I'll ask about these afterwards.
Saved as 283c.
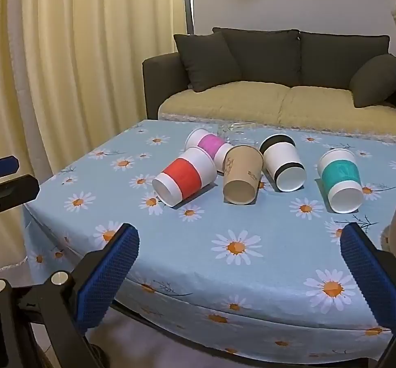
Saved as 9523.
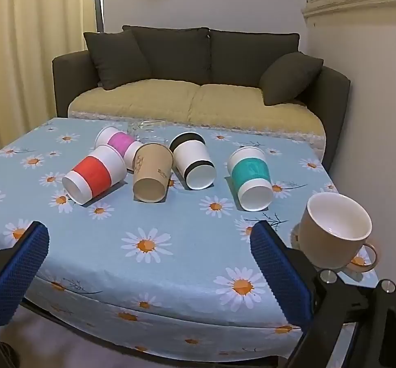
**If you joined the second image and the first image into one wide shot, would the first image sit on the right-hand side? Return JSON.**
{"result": "no"}

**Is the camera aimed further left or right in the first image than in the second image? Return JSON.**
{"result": "left"}

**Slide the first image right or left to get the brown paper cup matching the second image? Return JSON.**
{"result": "left"}

